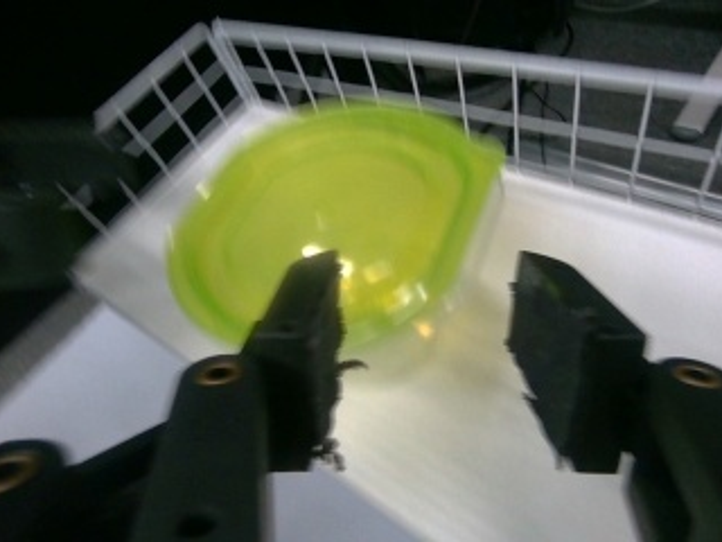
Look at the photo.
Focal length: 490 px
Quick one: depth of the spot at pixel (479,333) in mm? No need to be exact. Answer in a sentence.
The distance between the lens and the spot at pixel (479,333) is 186 millimeters.

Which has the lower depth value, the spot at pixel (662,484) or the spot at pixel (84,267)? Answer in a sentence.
Of the spot at pixel (662,484) and the spot at pixel (84,267), the shallower in depth is the spot at pixel (662,484).

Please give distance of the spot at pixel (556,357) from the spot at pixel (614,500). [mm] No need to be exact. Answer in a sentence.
In the real scene, the spot at pixel (556,357) and the spot at pixel (614,500) are separated by 91 millimeters, point to point.

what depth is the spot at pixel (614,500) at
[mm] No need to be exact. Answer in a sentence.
The range from the camera to the spot at pixel (614,500) is 143 millimeters.

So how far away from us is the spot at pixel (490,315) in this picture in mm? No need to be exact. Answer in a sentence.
The range from the camera to the spot at pixel (490,315) is 190 millimeters.

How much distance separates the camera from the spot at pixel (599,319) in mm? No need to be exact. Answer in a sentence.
The camera is separated from the spot at pixel (599,319) by 74 millimeters.

